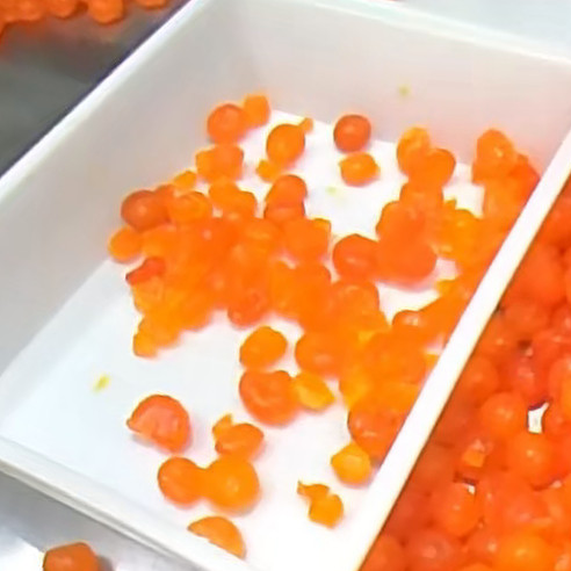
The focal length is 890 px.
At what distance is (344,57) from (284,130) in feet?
0.224

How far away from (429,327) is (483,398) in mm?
58

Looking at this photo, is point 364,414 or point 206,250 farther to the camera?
point 206,250

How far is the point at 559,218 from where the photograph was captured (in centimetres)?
58.6

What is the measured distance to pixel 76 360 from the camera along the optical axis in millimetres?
564

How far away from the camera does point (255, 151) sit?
0.687m

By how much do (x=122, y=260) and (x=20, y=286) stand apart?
7.9cm

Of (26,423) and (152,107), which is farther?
(152,107)

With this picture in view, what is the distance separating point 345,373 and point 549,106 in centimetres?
25.0

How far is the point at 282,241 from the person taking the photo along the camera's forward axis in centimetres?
60.8

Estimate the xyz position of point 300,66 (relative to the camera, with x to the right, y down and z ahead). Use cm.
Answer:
(1.1, -16.2, 68.2)

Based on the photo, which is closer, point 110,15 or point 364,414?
point 364,414

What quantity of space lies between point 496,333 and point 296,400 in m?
0.130

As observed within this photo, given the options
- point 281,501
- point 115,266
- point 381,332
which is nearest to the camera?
point 281,501

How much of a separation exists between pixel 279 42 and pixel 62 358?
0.283 m

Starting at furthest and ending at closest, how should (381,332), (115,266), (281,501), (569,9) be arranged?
1. (569,9)
2. (115,266)
3. (381,332)
4. (281,501)

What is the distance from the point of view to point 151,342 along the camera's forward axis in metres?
0.573

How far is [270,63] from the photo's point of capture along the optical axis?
685 mm

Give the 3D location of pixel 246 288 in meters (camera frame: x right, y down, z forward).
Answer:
(-0.025, 0.002, 0.588)

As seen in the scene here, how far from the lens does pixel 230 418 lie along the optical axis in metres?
0.530

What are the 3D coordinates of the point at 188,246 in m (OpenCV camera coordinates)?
(-0.065, -0.025, 0.602)

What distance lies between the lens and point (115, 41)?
2.724ft

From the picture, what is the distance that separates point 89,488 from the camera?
0.406 m
